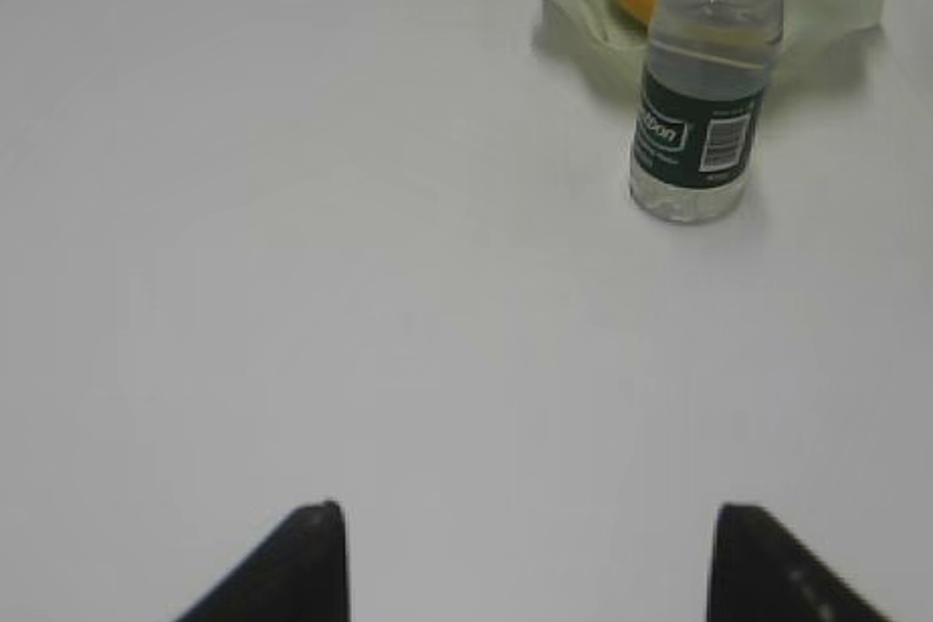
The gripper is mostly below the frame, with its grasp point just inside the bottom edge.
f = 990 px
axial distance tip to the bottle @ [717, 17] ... 33.7 centimeters
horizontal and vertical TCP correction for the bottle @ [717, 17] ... right by 8.5 centimeters and up by 4.1 centimeters
